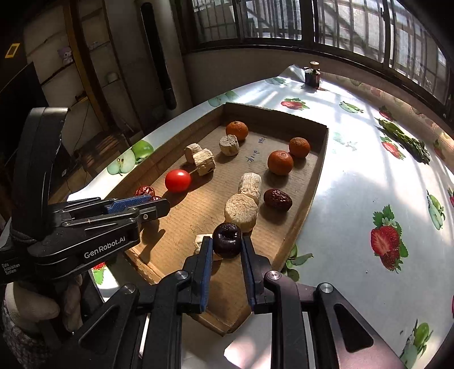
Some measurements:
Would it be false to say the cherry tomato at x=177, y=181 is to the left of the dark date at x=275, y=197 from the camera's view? No.
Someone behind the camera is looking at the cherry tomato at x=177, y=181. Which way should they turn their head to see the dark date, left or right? Right.
